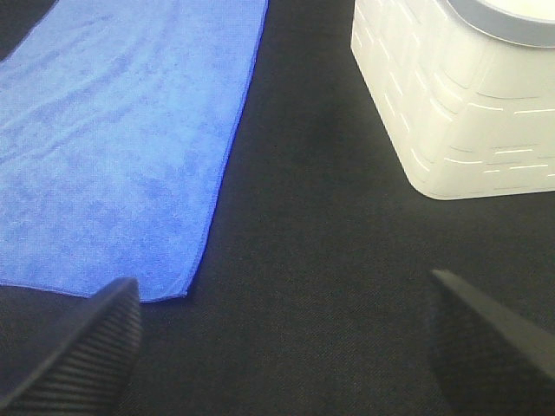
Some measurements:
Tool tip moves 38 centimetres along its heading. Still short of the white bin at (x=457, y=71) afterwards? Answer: no
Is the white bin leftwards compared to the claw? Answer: no
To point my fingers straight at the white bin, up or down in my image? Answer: up
